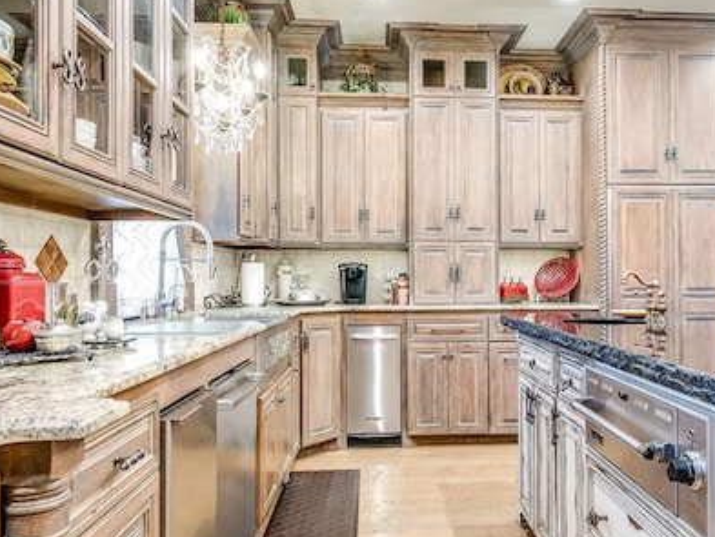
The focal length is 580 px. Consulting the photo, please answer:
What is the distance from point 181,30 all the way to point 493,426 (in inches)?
122

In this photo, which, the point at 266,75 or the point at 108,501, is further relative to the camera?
the point at 266,75

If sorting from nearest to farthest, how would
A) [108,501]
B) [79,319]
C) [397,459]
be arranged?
[108,501], [79,319], [397,459]

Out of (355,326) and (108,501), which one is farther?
(355,326)

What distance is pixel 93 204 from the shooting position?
7.32 feet

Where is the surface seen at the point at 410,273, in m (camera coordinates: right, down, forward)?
(0.40, 0.04, 4.33)

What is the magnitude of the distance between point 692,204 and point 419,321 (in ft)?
7.02

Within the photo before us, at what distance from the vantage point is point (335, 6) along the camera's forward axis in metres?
4.05

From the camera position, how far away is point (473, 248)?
14.1 feet

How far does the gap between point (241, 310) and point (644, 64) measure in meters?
3.28

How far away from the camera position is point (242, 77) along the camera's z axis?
2866 millimetres

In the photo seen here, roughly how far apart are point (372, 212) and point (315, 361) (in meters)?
1.23

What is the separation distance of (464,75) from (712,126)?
1.84 metres

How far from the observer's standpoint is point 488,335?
4055 millimetres

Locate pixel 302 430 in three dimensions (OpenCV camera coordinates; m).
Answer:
(-0.34, 1.04, 3.78)

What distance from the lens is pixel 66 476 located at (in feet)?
2.94

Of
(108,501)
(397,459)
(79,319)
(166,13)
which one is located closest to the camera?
(108,501)

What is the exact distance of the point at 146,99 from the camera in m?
2.11

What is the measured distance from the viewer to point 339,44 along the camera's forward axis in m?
4.63

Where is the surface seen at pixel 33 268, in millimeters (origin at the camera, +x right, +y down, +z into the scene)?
(-1050, 2, 2036)

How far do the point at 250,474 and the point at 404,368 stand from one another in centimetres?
198

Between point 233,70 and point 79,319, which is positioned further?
point 233,70

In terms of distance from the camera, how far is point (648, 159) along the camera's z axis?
4.01m
